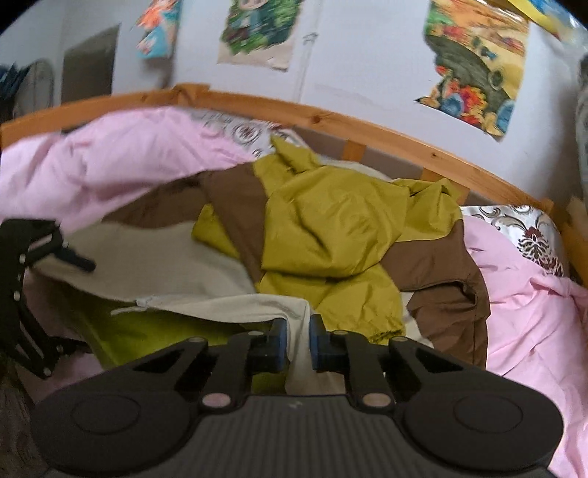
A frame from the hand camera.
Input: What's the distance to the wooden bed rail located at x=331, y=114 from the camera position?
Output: 55 cm
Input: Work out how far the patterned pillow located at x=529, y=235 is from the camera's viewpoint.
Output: 35 cm
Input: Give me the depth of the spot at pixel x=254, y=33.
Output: 56 cm
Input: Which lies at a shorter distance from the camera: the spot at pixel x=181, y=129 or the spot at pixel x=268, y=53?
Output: the spot at pixel x=181, y=129
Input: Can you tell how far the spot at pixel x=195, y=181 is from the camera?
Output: 45 cm
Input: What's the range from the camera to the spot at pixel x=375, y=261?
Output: 34 cm
